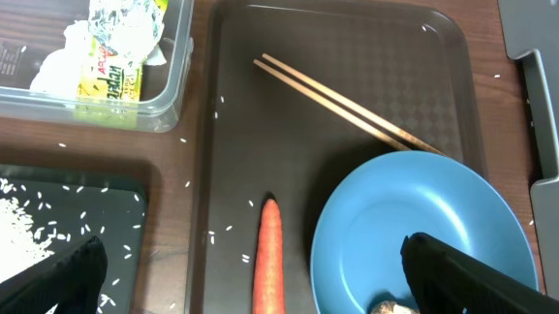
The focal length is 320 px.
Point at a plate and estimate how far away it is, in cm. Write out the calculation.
Pixel: (411, 193)
Opposite edges: (313, 243), (513, 213)
Size in the image = √((513 - 313)² + (243 - 213)²) = 202 px
True size ≈ 18.4 cm
Depth = focal length × true size / size in the image = 320 × 18.4 / 202 = 29.1 cm
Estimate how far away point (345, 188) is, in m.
0.282
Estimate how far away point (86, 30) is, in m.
0.292
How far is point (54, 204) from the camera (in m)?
0.284
